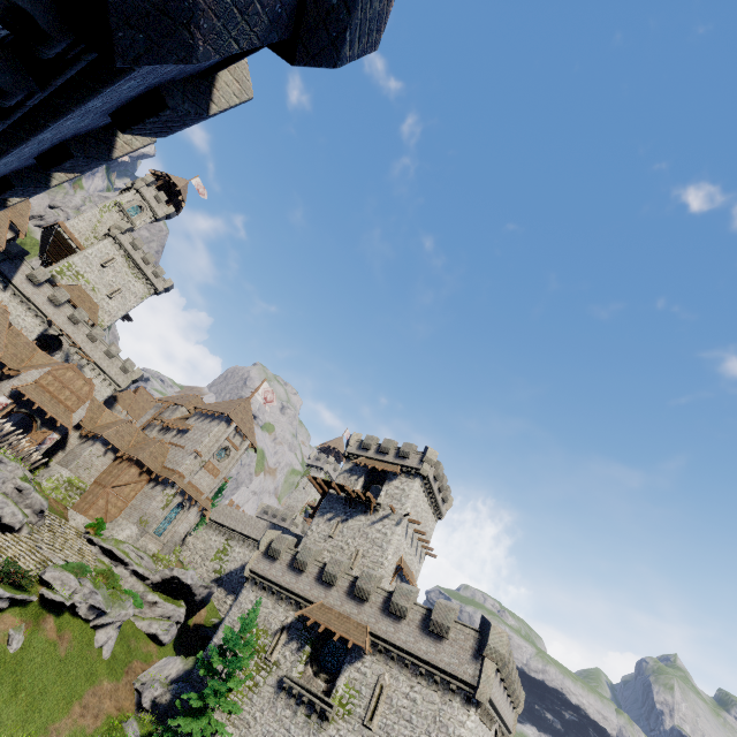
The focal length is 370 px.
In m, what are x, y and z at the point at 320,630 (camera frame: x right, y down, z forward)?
(-3.35, 18.34, 25.80)

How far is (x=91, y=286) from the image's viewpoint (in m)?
53.7

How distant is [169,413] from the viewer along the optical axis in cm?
4844

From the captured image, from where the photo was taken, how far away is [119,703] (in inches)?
995

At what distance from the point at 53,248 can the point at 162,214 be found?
17.4 metres

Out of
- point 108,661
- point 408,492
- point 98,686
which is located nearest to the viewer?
point 98,686

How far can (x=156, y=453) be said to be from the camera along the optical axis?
40.9 metres

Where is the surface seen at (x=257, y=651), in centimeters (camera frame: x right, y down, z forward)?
(-825, 2098, 2734)

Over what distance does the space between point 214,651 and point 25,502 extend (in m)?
18.3

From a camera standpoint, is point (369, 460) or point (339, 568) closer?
point (339, 568)

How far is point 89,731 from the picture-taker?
2238 centimetres

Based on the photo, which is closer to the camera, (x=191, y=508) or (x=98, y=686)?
(x=98, y=686)

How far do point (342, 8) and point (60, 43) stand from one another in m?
2.78

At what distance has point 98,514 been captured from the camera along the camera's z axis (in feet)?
118

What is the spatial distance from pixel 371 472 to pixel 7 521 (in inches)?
1224

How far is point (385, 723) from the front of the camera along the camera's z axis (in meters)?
22.2

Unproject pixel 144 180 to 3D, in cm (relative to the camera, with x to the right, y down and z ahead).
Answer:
(-3696, -3107, 6081)

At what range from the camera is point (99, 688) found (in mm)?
24781

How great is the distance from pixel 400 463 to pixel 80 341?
4441 centimetres

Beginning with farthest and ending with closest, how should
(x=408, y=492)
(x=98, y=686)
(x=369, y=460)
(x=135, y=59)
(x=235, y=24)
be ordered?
(x=369, y=460) > (x=408, y=492) > (x=98, y=686) > (x=235, y=24) > (x=135, y=59)

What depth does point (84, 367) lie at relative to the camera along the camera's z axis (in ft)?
162

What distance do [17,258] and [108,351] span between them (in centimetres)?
1413

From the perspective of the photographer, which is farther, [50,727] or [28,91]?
[50,727]
